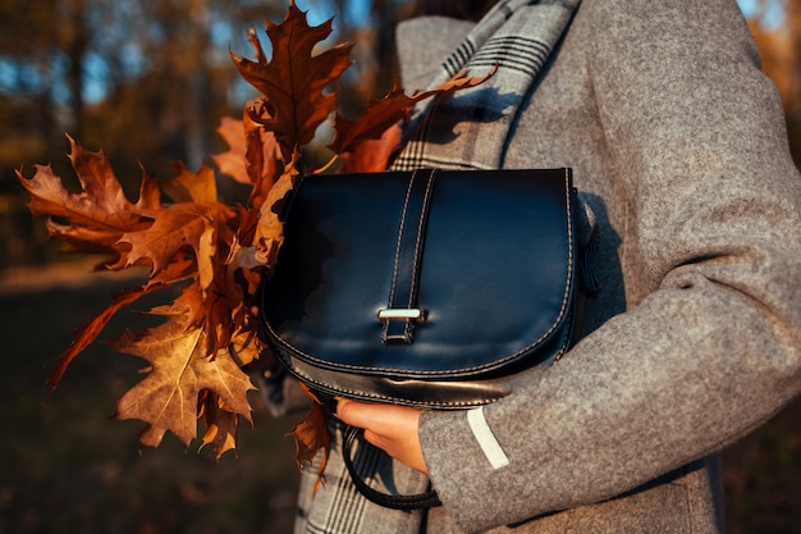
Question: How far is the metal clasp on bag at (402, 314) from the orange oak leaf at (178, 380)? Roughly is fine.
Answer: 20cm

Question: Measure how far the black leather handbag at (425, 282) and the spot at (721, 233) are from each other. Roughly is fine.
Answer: 21cm

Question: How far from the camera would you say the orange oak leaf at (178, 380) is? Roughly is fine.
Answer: 71cm

